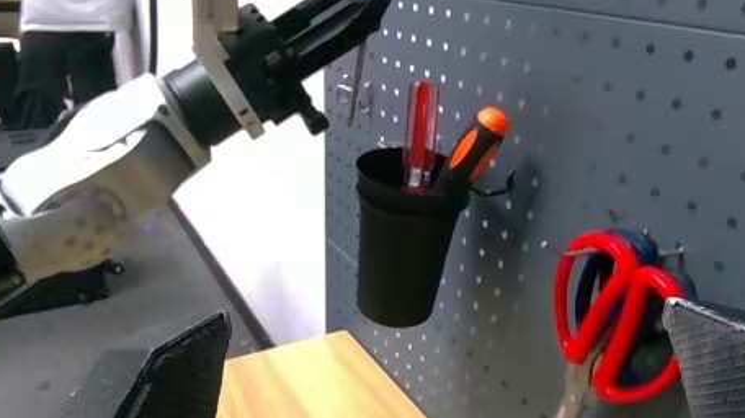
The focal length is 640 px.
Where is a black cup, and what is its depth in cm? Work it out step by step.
Position in the image: (405, 250)
Edges: (361, 237), (451, 237)
Size in the image = 451 - 361 = 90 px
Real size ≈ 6.5 cm
Distance = focal length * real size / size in the image = 640 * 6.5 / 90 = 46.2 cm
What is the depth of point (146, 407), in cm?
7.2
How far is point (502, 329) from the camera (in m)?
0.529
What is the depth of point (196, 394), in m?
0.087
